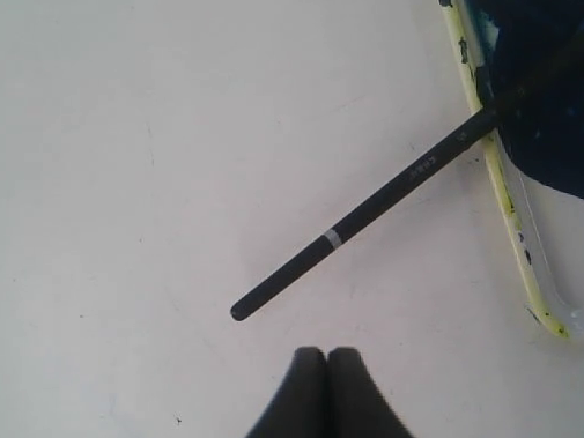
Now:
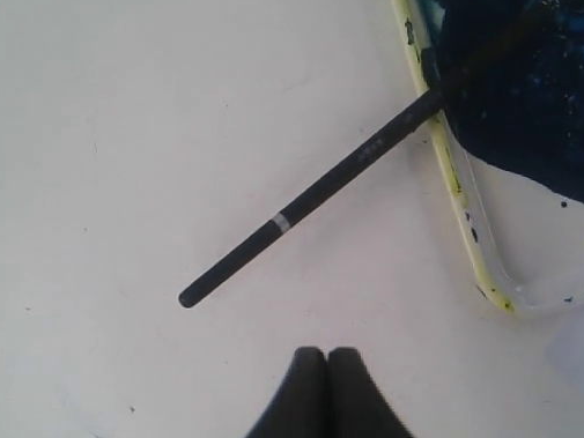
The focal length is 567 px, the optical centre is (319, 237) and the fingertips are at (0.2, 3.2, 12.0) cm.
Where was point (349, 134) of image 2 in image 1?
[399, 152]
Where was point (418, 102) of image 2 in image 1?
[471, 120]
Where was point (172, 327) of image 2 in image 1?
[222, 341]
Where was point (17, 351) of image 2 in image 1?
[69, 358]
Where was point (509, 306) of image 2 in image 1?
[563, 332]
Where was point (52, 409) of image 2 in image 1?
[100, 417]
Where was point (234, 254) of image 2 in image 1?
[285, 269]
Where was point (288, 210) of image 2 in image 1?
[340, 226]
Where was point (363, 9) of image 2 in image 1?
[417, 27]
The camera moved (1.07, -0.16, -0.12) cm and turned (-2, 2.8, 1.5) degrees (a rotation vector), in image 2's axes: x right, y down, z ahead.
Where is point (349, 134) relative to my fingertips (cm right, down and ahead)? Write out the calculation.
Same point in image 1: (399, 152)
Lens distortion: small
Corrected for the turn = (399, 152) rotated by (2, -2.8, -1.5) degrees = (369, 130)
Shift in x = 369 - 349 = 20 px
Pixels from centre = 369 - 319 = 50 px
Depth = (focal length × move right - pixels from centre × move ahead) / shift = (567 × 1.07 - 50 × (-0.12)) / 20 = (606.69 - (-6)) / 20 = 612.69 / 20 = 30.6 cm
Right of the camera = (x - centre x) × depth / focal length = (349 - 319) × 30.6 / 567 = 1.6 cm
Down from the camera = (y - centre y) × depth / focal length = (134 - 237) × 30.6 / 567 = -5.6 cm
From the fingertips = (right, down, depth) - fingertips = (1.6, -5.6, 30.6) - (0.2, 3.2, 12.0) = (1.4, -8.8, 18.6) cm
Would closing now pinch that exact spot? no
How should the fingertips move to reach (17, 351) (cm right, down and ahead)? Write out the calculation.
Same point in image 1: (69, 358)
Lens distortion: small, but the parallax is too slight for a reliable depth
Estimated depth ≈ 26.5 cm
Right of the camera ≈ -13.9 cm
Down from the camera ≈ 5.3 cm
From the fingertips = (right, down, depth) - fingertips = (-13.9, 5.3, 26.5) - (0.2, 3.2, 12.0) = (-14.1, 2.1, 14.5) cm
Would closing now pinch that exact spot? no
